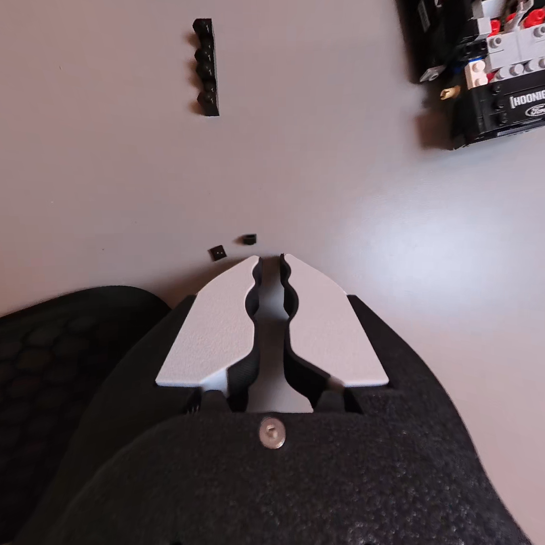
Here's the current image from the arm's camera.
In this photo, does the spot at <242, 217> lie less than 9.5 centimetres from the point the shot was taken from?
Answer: No
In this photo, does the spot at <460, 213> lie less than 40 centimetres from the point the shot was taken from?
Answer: Yes
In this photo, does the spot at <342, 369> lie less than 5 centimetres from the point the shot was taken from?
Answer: No
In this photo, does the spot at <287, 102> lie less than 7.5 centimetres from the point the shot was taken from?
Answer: No
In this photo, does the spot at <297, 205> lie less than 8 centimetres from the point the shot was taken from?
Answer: No
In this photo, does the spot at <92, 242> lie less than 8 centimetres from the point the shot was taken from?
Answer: No
